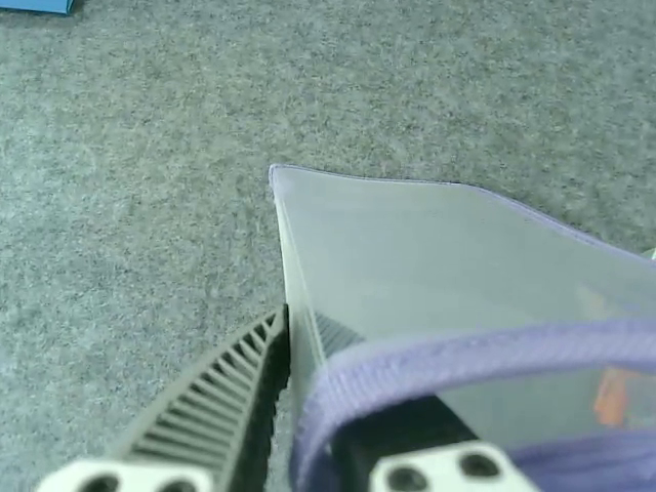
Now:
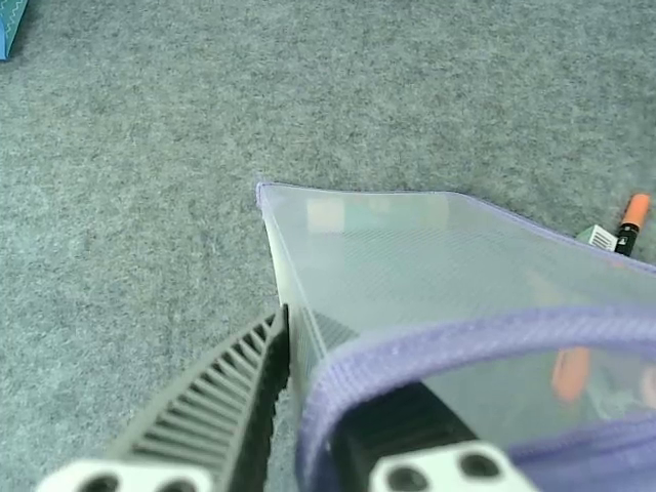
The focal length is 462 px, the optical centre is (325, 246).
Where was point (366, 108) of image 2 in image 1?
[426, 100]
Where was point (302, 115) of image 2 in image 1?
[360, 101]
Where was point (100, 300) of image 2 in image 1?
[140, 267]
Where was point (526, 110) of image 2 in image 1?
[593, 120]
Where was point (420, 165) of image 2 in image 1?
[477, 166]
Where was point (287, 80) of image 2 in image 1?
[347, 64]
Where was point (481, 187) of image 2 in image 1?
[538, 195]
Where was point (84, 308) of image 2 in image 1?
[123, 272]
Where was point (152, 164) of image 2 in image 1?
[203, 135]
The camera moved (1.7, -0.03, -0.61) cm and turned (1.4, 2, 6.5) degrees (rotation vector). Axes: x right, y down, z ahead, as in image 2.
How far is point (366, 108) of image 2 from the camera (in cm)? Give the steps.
In image 1: (426, 100)
Lens distortion: small
Corrected for the turn = (426, 100) rotated by (-1.4, -2, -6.5) degrees = (392, 104)
Disparity in x = 392 - 366 = 26 px
Pixels from centre = 392 - 325 = 67 px
Depth = (focal length × move right - pixels from centre × move ahead) / disparity = (462 × 1.7 - 67 × (-0.61)) / 26 = (785.4 - (-40.87)) / 26 = 826.27 / 26 = 31.8 cm
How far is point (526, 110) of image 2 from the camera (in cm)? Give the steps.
In image 1: (593, 120)
Lens distortion: small
Corrected for the turn = (593, 120) rotated by (-1.4, -2, -6.5) degrees = (555, 106)
Disparity in x = 555 - 526 = 29 px
Pixels from centre = 555 - 325 = 230 px
Depth = (focal length × move right - pixels from centre × move ahead) / disparity = (462 × 1.7 - 230 × (-0.61)) / 29 = (785.4 - (-140.3)) / 29 = 925.7 / 29 = 31.9 cm
